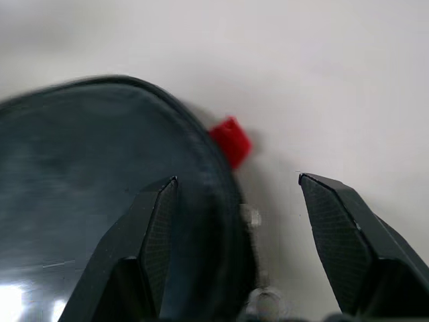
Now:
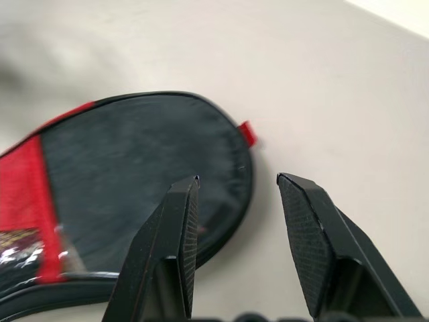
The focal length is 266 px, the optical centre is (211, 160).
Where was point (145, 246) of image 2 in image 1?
on the gripper
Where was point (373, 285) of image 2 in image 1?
on the gripper
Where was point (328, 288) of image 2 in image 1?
on the gripper
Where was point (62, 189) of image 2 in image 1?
out of view
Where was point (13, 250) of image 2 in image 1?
out of view
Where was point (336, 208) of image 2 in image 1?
on the gripper
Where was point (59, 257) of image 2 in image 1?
out of view
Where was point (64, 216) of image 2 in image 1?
out of view
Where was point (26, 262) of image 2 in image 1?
out of view
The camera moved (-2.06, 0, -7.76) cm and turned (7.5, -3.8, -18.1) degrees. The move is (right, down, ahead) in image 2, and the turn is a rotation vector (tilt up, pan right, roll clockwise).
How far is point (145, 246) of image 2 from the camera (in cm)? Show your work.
Same point in image 1: it moves with the camera, so can't triangulate
Depth by eye ~ 6.4 cm
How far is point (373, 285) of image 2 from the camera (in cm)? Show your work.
Same point in image 1: it moves with the camera, so can't triangulate
Depth by eye ~ 5.6 cm
